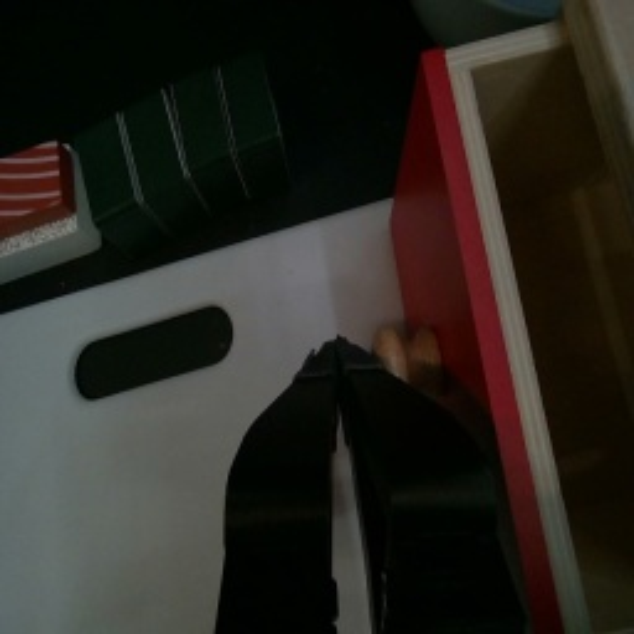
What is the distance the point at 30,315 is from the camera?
0.642ft

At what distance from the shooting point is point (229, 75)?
18.0cm
